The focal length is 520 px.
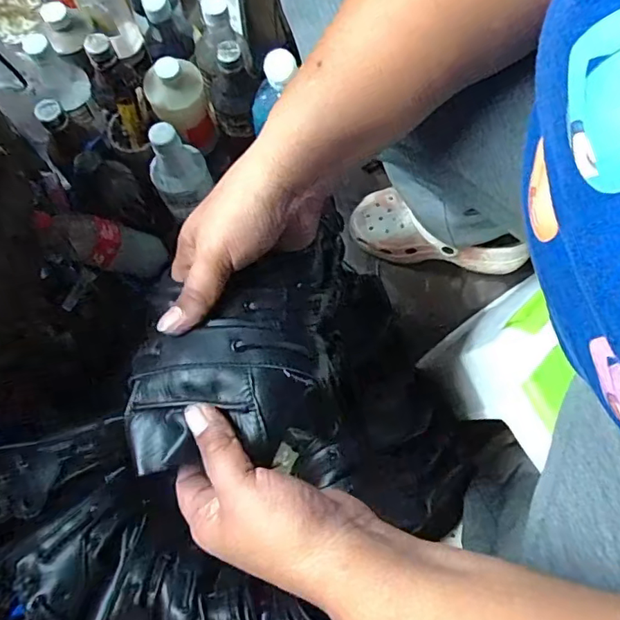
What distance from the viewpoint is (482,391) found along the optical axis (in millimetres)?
499

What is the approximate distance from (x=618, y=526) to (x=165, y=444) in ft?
0.839

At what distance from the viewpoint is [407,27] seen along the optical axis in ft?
0.849

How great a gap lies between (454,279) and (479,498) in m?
0.324

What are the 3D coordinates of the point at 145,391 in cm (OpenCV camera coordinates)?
(-9.6, 4.8, 30.4)

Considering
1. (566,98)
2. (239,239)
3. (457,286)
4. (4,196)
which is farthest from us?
(457,286)

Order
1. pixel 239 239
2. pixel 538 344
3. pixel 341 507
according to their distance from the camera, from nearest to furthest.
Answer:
pixel 341 507
pixel 239 239
pixel 538 344

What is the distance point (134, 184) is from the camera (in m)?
0.639

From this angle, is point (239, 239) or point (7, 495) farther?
point (7, 495)

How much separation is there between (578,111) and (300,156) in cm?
14.0

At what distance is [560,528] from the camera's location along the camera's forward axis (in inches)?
11.97

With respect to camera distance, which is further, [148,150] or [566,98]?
[148,150]

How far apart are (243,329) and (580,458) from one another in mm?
227

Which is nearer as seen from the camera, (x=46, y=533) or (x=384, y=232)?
(x=46, y=533)

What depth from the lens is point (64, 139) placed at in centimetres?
60.9

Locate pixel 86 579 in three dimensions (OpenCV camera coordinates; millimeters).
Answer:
(-211, 255, 490)

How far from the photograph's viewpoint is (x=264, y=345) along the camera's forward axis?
11.93 inches

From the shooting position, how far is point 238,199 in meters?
0.286

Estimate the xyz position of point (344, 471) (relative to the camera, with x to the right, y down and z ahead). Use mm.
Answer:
(34, 159, 510)

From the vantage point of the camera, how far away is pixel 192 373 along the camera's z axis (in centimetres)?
29.3

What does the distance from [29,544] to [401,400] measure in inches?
15.36

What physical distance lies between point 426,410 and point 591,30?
1.424 feet

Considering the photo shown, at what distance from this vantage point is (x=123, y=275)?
0.672 meters
